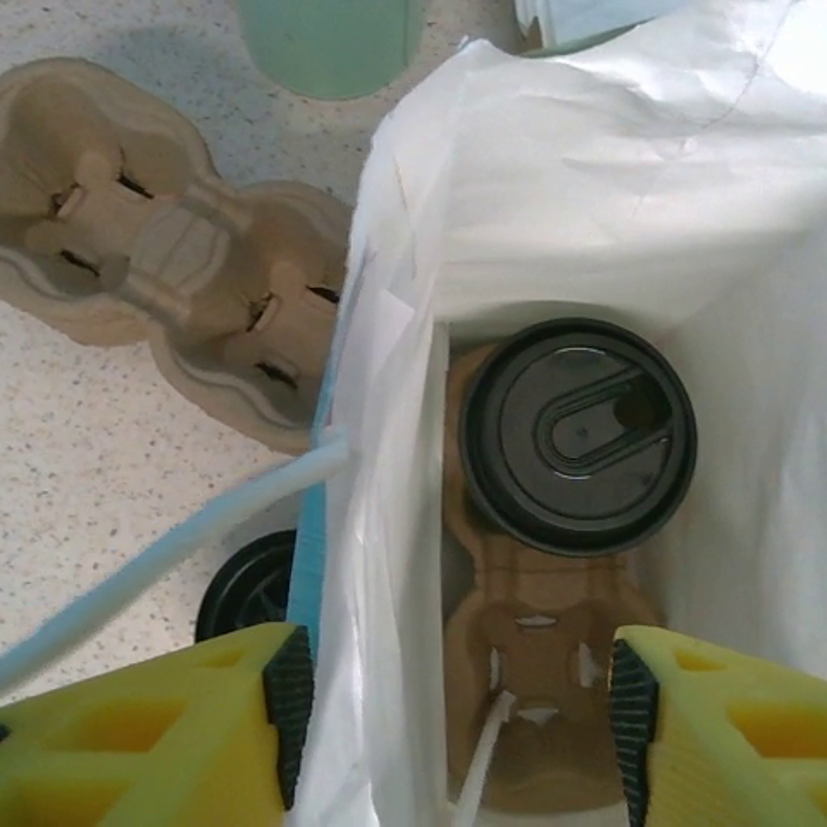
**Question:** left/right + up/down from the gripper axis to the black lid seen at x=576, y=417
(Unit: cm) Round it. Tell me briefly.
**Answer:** Shift 4 cm right and 4 cm down.

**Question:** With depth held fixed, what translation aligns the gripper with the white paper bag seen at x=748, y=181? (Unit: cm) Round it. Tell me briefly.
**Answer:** Just 8 cm right and 5 cm up.

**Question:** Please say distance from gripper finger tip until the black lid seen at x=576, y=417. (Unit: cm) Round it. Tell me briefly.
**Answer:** Distance is 16 cm.

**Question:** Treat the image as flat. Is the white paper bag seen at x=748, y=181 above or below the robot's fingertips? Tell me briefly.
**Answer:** In the image, the white paper bag seen at x=748, y=181 is above the robot's fingertips.

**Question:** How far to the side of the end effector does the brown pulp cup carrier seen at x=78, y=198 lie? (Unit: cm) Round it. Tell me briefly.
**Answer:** Approximately 18 cm left.

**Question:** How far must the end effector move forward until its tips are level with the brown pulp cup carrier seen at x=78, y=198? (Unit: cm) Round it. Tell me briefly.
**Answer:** About 26 cm, forward only.

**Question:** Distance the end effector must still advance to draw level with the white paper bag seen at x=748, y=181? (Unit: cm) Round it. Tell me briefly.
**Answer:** Looks like 12 cm.

